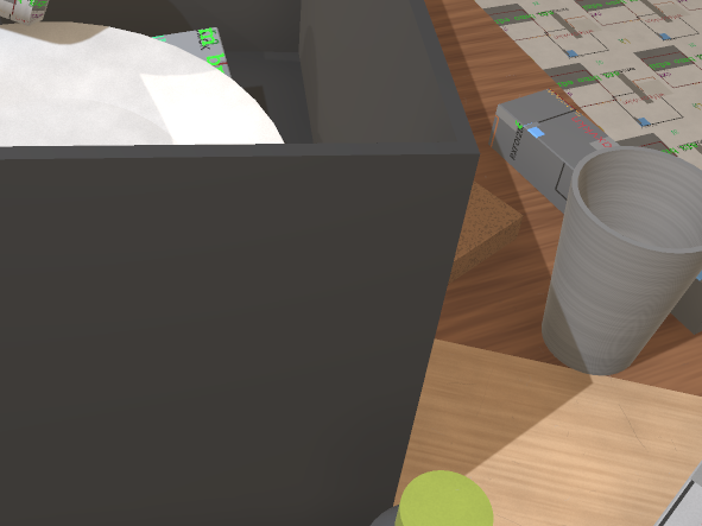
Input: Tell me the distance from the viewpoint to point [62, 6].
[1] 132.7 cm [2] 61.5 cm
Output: 2
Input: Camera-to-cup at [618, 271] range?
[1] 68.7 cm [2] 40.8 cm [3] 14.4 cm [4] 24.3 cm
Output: 2
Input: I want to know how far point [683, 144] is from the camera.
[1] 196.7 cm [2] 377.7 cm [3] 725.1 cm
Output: 1
